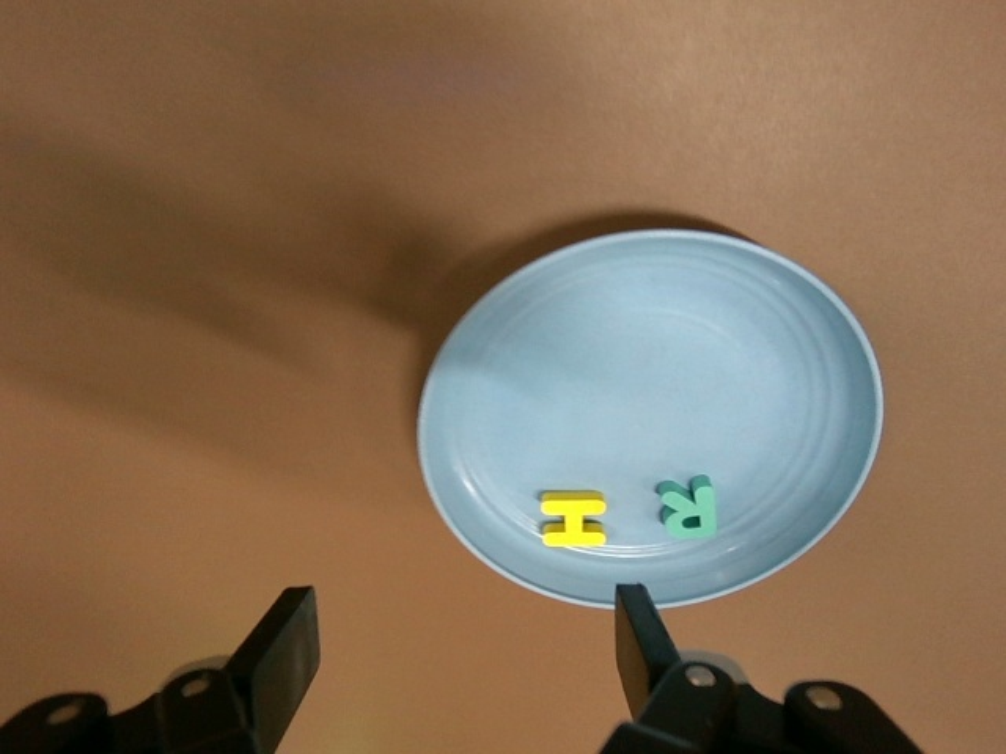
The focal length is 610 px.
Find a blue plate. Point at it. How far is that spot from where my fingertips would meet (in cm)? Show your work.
Where the fingertips would meet: at (466, 600), depth ~ 16.4 cm
Blue plate: at (519, 368), depth ~ 26.6 cm
Ahead = object depth - fingertip depth = 26.6 - 16.4 = 10.2 cm
Right of the fingertips ~ 1.7 cm
Down from the fingertips ~ -6.5 cm
Total distance = sqrt(ahead**2 + right**2 + down**2) = sqrt(10.2**2 + 1.7**2 + (-6.5)**2) = 12.2 cm
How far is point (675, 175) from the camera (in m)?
0.23
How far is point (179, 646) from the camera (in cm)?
38.1
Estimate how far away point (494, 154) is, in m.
0.23
